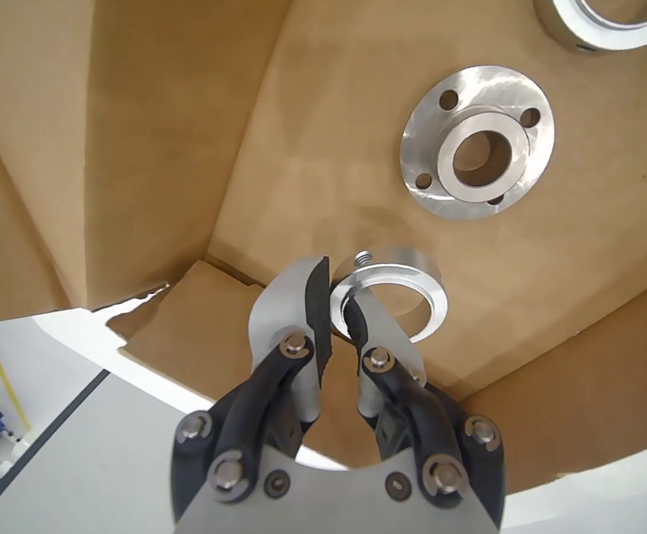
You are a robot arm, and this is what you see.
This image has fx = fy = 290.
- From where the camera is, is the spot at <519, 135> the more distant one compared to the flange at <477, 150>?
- No.
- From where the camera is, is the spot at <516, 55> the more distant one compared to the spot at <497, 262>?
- No.
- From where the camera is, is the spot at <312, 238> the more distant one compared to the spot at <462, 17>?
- Yes.
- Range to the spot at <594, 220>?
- ~114mm.
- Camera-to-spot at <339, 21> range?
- ~107mm.
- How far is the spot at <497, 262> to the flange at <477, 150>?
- ~54mm.
